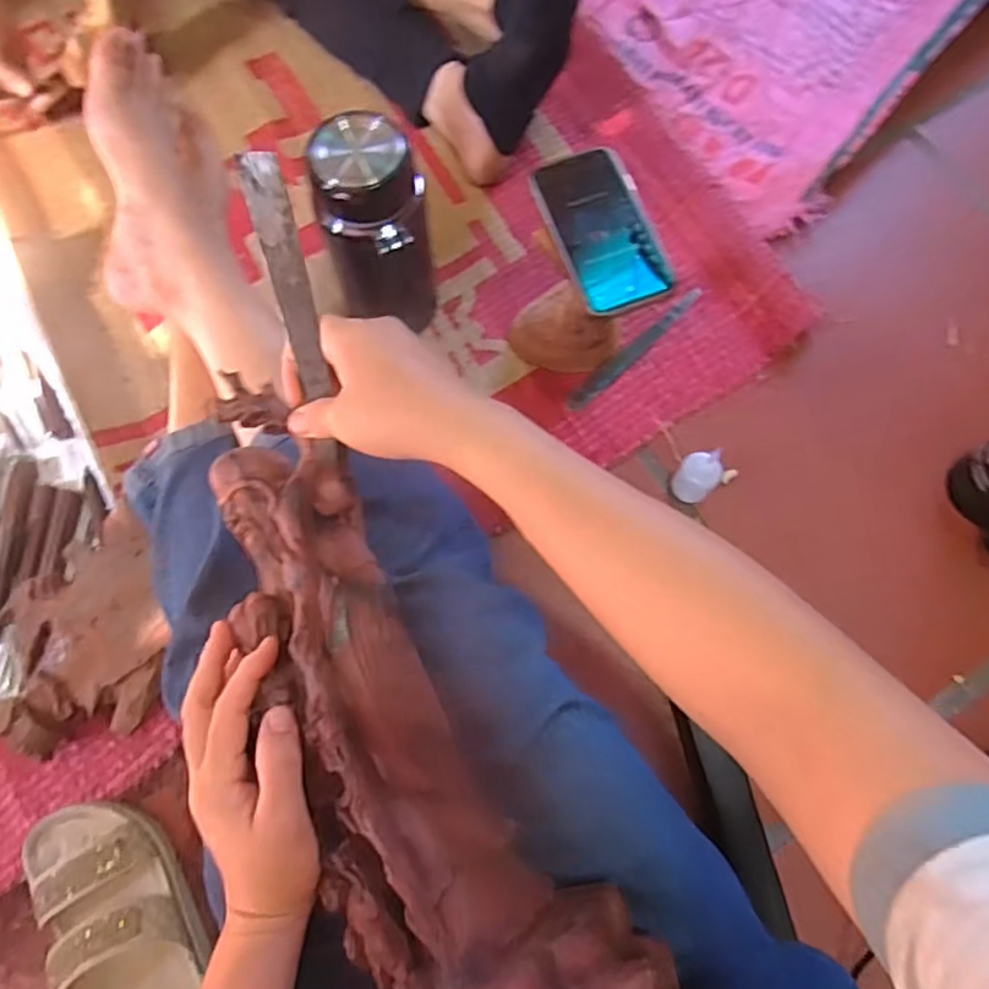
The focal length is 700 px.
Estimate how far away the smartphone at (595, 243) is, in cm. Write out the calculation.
Edges: (568, 155), (636, 307)
Real size parallel to the image plane ~ 13.4 cm
Size in the image = sqrt((636 - 568)**2 + (307 - 155)**2) = 167 px
Distance from the camera = focal length * real size / size in the image = 700 * 13.4 / 167 = 56.2 cm
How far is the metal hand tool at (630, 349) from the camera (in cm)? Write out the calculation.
Edges: (570, 406), (701, 293)
Real size parallel to the image plane ~ 18.3 cm
Size in the image = sqrt((701 - 570)**2 + (406 - 293)**2) = 173 px
Distance from the camera = focal length * real size / size in the image = 700 * 18.3 / 173 = 74.0 cm
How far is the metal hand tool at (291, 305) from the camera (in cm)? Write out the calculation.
Edges: (254, 151), (338, 466)
Real size parallel to the image plane ~ 17.5 cm
Size in the image = sqrt((338 - 254)**2 + (466 - 151)**2) = 326 px
Distance from the camera = focal length * real size / size in the image = 700 * 17.5 / 326 = 37.6 cm
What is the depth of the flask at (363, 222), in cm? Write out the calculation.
Edges: (375, 112), (415, 333)
Real size parallel to the image plane ~ 20.5 cm
Size in the image = sqrt((415 - 375)**2 + (333 - 112)**2) = 225 px
Distance from the camera = focal length * real size / size in the image = 700 * 20.5 / 225 = 63.8 cm
